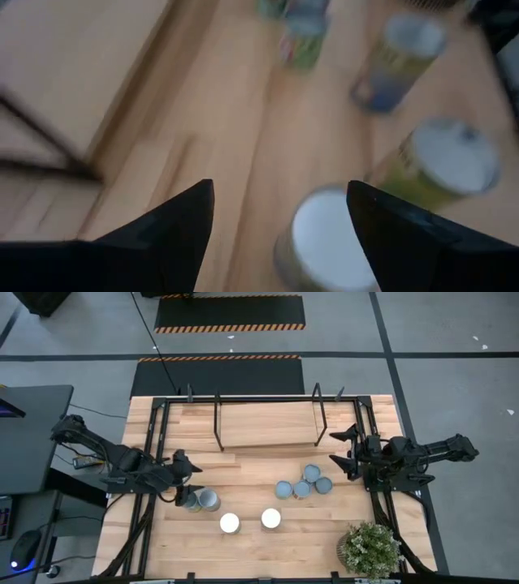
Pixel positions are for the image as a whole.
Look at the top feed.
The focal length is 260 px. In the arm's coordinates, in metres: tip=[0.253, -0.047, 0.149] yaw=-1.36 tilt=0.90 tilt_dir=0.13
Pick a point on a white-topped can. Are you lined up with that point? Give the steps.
White-topped can: pixel (329, 242)
Where the gripper would land, going straight down: (255, 257)
Offset right in the image ≈ 0.041 m
Offset up in the image ≈ -0.005 m (measured parallel to the ground, though from here the point appears above the landing spot)
Image right, in the arm's axes = (cos(yaw), sin(yaw)) = (cos(-1.36), sin(-1.36)) = (0.209, -0.978)
Image up, in the arm's axes = (-sin(yaw), cos(yaw)) = (0.978, 0.209)
Move = offset right × image right + offset up × image up = 0.041 × (0.209, -0.978) + (-0.005) × (0.978, 0.209) = (0.004, -0.041) m
New position = tip + move = (0.253, -0.047) + (0.004, -0.041) = (0.257, -0.088) m
Distance to move = √(0.004² + (-0.041)²) = 0.041 m
Lined up (within 0.02 m)? 0.041 ≥ 0.02, so no
